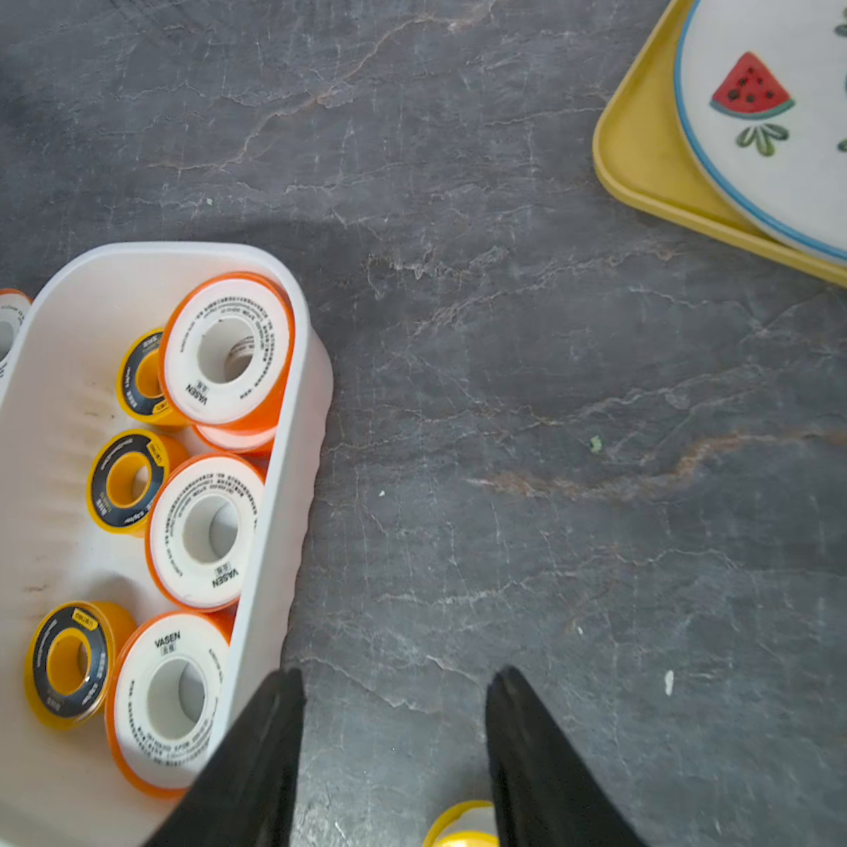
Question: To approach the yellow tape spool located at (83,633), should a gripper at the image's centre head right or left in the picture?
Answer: Left

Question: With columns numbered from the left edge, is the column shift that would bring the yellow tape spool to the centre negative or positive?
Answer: Positive

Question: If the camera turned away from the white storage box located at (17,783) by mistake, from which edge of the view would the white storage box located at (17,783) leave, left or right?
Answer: Left

